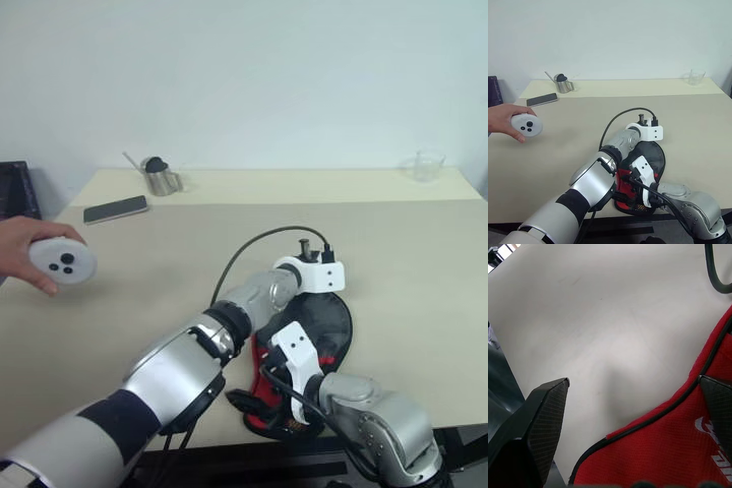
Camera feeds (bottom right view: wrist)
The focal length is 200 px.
In this photo, of pixel (621, 339) and pixel (688, 417), the one closer to the camera is pixel (688, 417).
In this photo, of the bare table @ (604, 320) and pixel (576, 290), the one closer to the camera is the bare table @ (604, 320).
In this photo, of pixel (687, 412) and pixel (655, 366), the one closer to the camera is pixel (687, 412).
